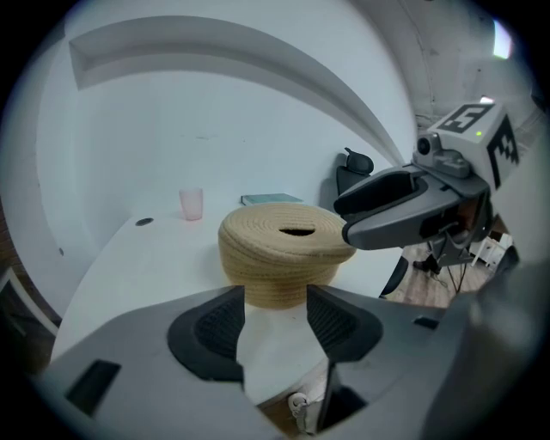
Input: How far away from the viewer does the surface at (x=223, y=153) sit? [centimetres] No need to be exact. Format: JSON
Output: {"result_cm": 48}
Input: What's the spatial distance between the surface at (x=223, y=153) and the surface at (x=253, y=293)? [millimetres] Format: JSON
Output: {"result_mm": 533}
